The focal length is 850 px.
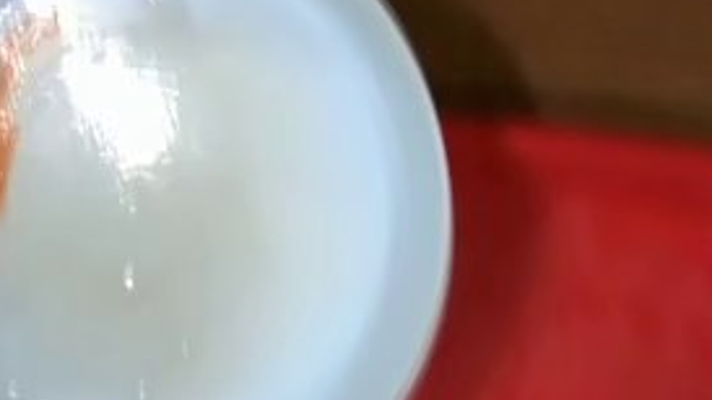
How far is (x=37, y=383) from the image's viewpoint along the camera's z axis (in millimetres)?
256

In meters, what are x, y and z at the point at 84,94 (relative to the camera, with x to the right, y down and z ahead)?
(-0.082, -0.032, 0.248)

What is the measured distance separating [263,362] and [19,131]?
10.4 cm

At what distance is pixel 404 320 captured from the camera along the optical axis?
0.713ft

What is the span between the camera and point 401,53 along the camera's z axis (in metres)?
0.213

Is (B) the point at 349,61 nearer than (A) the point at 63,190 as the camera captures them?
Yes

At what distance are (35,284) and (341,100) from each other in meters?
0.114

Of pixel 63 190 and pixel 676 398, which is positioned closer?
pixel 676 398

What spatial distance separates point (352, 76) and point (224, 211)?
55 mm

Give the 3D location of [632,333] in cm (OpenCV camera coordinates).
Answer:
(7.3, 3.6, 23.1)

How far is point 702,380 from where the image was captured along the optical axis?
226 mm

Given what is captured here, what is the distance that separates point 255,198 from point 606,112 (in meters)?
0.099

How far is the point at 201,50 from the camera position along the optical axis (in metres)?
0.235

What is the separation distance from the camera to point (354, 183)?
0.227 metres

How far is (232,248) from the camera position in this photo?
0.243 meters

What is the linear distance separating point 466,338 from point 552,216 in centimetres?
4.1

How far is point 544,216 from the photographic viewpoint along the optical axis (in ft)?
0.776

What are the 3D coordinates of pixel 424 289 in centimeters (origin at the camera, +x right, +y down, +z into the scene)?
(1.7, 2.3, 21.5)

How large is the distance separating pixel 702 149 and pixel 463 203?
0.209 ft

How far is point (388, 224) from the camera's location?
0.224 m
